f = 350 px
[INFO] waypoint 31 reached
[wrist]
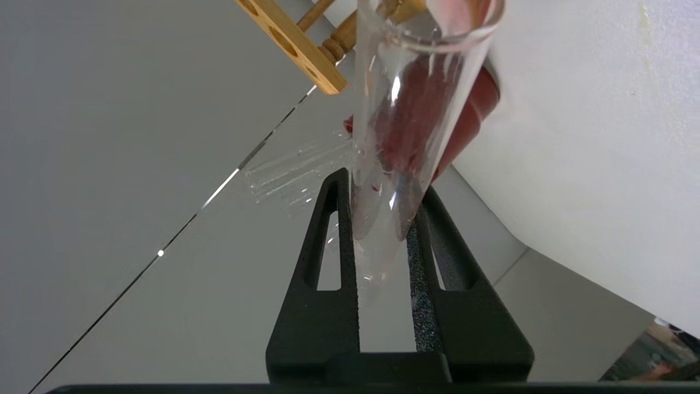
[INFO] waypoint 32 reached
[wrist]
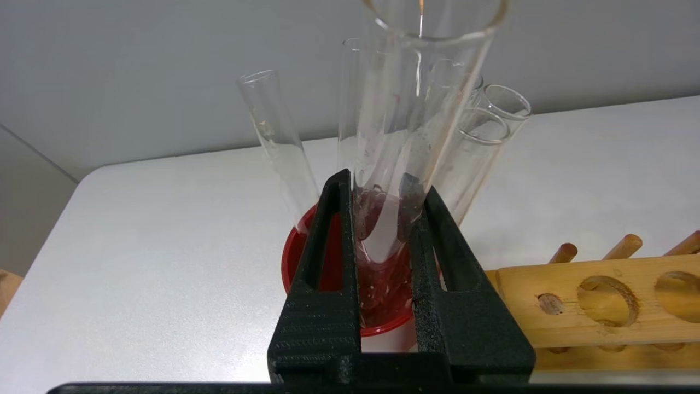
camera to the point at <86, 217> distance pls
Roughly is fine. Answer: ~37 centimetres
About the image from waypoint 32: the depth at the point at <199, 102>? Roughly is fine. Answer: ~34 centimetres
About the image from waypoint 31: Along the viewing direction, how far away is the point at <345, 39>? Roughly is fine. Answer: ~21 centimetres
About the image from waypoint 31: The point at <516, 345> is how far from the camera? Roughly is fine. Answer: ~7 centimetres
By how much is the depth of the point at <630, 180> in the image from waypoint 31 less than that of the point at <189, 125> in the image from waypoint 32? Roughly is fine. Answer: 14 centimetres
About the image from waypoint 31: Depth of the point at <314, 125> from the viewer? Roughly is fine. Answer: ~43 centimetres
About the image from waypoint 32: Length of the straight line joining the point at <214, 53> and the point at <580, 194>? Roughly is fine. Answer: ~32 centimetres
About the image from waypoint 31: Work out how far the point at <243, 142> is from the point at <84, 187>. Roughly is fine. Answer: ~18 centimetres
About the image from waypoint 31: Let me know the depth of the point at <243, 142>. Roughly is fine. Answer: ~42 centimetres
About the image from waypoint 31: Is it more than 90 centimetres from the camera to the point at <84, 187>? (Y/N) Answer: N
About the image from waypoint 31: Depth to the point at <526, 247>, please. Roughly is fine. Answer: ~57 centimetres
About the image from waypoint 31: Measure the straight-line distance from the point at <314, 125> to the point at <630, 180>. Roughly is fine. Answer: ~32 centimetres
